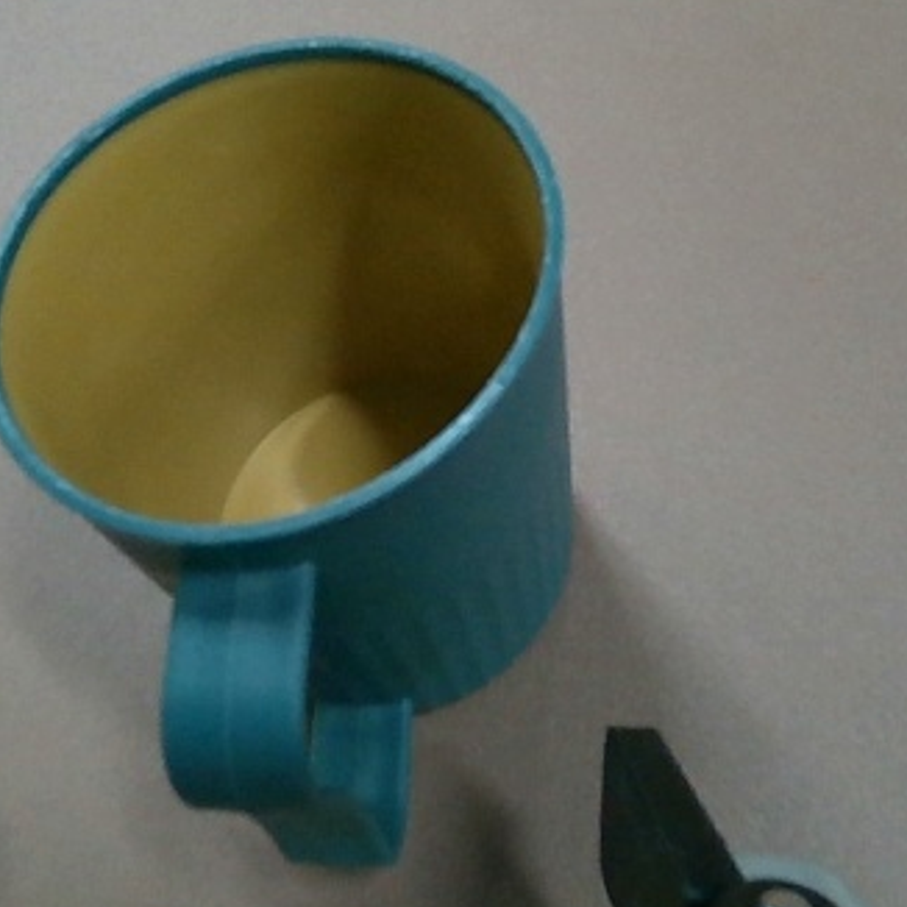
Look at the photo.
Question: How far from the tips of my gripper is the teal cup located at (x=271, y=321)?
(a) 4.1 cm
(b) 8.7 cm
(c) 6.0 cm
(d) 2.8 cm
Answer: (b) 8.7 cm

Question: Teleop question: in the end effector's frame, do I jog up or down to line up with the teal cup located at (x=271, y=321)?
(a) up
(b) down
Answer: (a) up

